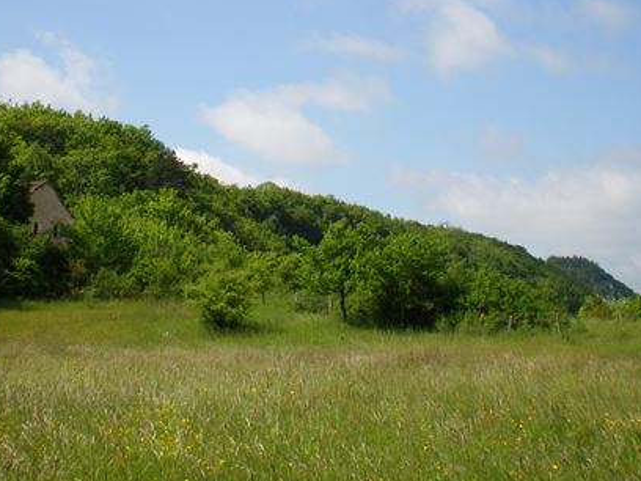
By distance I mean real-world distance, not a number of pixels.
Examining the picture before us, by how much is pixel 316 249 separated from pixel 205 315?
30.0ft

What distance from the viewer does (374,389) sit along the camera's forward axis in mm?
8655

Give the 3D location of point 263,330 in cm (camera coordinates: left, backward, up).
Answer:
(309, -3222, -475)

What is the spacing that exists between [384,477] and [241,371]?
22.6 ft

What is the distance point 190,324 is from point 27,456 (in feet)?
95.7

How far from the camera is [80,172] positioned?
75419 millimetres

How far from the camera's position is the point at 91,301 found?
38180mm

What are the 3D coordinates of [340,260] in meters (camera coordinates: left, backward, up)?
(-1.11, -35.85, -1.12)

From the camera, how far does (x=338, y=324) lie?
35.2 meters

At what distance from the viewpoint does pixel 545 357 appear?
15203 mm

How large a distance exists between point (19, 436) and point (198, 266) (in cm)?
3919

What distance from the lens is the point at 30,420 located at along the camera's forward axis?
5752mm

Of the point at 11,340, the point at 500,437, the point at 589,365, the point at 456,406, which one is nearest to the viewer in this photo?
the point at 500,437

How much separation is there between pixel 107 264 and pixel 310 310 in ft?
51.5

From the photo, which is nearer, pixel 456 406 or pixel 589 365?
pixel 456 406

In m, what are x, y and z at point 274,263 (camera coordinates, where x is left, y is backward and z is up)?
(4.04, -51.75, -1.91)

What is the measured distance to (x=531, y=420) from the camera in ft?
21.7

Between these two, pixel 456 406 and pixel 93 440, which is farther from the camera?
pixel 456 406

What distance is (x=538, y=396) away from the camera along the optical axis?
7734 mm

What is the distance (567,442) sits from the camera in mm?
5893

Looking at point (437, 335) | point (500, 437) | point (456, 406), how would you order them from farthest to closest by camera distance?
1. point (437, 335)
2. point (456, 406)
3. point (500, 437)

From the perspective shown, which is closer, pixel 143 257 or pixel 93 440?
pixel 93 440

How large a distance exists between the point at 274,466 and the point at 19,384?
4548mm
